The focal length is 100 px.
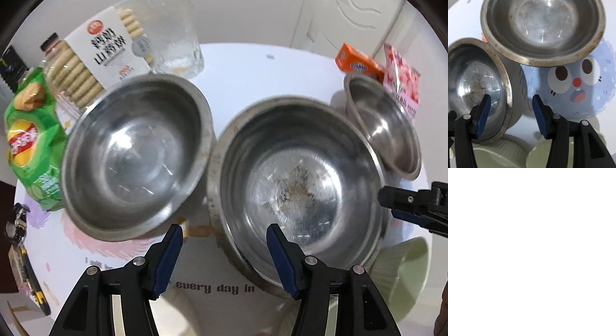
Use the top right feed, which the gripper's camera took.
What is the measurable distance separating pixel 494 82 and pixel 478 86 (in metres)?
0.04

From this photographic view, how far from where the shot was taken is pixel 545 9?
147 millimetres

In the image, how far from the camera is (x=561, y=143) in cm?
5.6

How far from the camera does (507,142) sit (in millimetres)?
172

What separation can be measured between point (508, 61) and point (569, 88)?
0.365 ft

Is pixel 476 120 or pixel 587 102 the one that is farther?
pixel 587 102

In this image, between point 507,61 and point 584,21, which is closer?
point 584,21

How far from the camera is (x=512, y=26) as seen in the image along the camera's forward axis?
157mm

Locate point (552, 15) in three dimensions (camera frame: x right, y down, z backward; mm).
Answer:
(42, -117, -147)

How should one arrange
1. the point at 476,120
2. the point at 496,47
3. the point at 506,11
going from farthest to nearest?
the point at 506,11 > the point at 496,47 > the point at 476,120

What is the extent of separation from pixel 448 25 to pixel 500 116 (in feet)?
0.99

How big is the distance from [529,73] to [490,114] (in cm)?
10.9

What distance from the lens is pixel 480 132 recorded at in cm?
6.8

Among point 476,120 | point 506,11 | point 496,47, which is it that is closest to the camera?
point 476,120

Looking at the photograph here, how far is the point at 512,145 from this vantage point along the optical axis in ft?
0.55

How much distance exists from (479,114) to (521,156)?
137mm

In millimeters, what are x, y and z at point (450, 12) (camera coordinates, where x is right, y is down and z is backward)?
(-252, -229, -186)

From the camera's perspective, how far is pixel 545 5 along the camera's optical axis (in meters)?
0.15

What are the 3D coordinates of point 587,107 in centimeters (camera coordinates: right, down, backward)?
(9.7, 4.2, -15.4)

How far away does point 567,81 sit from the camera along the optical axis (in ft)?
0.51

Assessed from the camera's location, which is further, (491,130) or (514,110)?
(514,110)

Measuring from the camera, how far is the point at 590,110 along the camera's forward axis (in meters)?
0.15

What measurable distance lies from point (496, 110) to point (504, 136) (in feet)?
0.20
